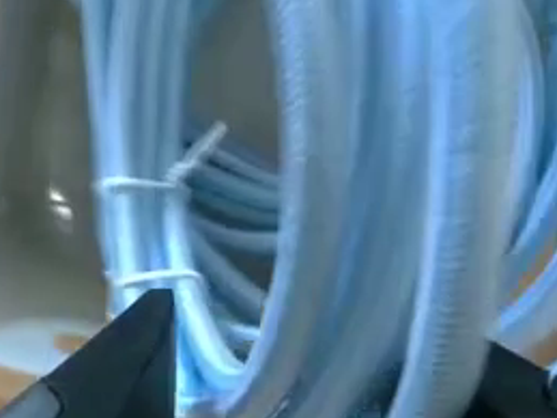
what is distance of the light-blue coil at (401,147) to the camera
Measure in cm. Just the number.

7.9

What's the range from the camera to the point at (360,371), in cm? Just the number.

8.8

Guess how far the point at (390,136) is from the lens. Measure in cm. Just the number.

8.0

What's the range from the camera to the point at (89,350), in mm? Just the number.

82

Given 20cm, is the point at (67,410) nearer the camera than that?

Yes.

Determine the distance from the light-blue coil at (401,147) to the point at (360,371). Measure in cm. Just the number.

2.9

